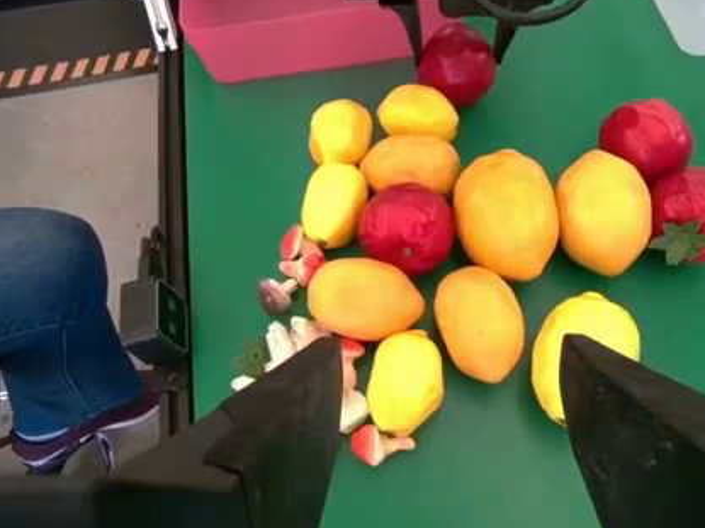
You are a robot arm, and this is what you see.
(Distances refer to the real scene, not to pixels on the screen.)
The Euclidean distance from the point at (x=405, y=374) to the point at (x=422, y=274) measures 0.101 m.
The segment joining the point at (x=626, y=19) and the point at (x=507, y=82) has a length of 0.159 m.
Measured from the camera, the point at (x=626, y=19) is 0.553 m away.
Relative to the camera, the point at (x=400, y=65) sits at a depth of 0.549 m.
